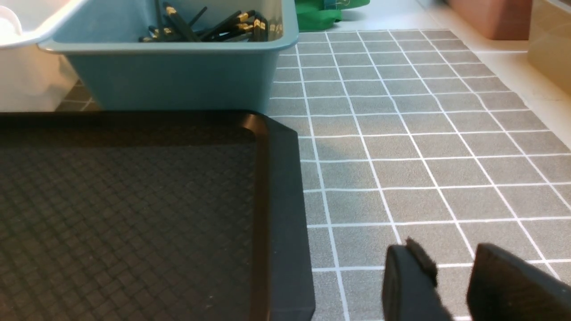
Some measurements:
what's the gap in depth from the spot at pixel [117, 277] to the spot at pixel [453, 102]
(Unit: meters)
The spot at pixel [453, 102] is 0.201 m farther back.
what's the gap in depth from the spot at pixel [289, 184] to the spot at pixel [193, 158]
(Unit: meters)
The spot at pixel [193, 158] is 0.069 m farther back.
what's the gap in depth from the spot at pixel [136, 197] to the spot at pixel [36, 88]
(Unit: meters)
The spot at pixel [36, 88] is 0.071 m farther back.
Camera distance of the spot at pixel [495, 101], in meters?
0.483 m, roughly.
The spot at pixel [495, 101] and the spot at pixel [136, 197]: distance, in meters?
About 0.411 m apart.
